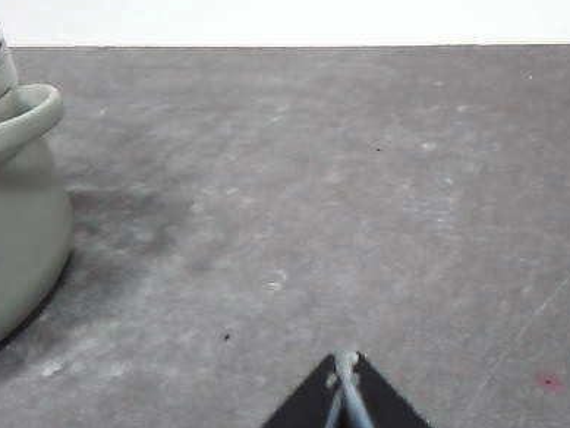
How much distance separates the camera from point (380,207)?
Approximately 441mm.
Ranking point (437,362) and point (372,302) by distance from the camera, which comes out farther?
I think point (372,302).
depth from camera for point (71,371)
Its depth is about 335mm.
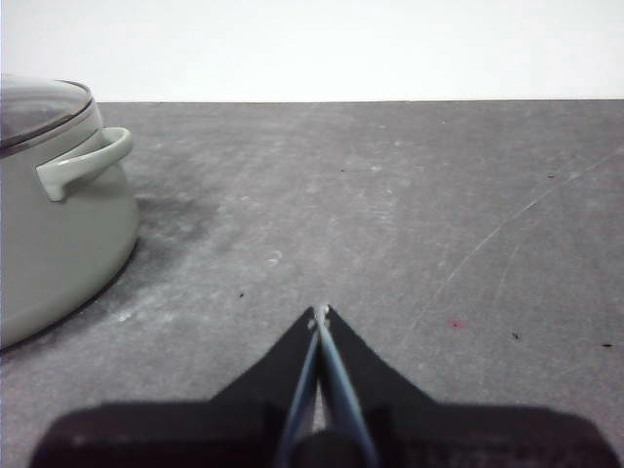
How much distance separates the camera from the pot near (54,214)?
Approximately 285mm.
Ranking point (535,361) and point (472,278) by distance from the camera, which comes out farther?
I think point (472,278).
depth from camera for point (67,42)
Its depth is about 850mm.
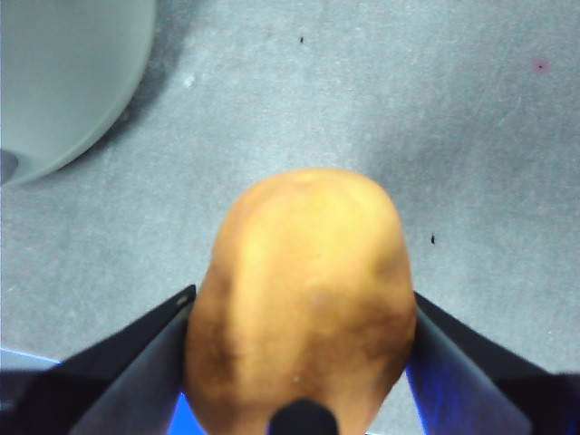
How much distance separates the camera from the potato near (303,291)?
Approximately 86mm.
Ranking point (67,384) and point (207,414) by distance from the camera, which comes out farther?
I think point (207,414).
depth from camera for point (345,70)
Its depth is about 286mm.
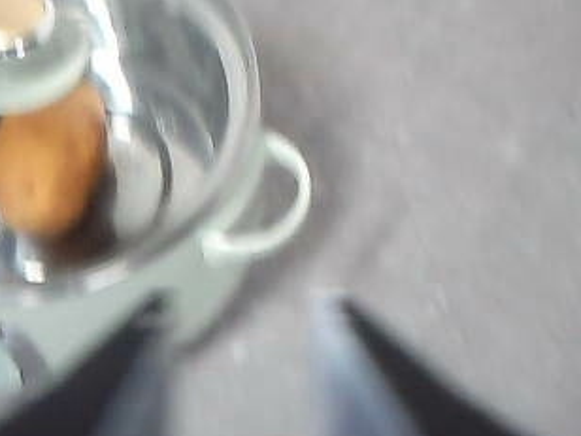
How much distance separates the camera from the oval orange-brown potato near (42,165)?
Approximately 455mm.
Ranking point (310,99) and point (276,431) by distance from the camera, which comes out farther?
I think point (310,99).
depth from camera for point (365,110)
Its depth is about 609mm.
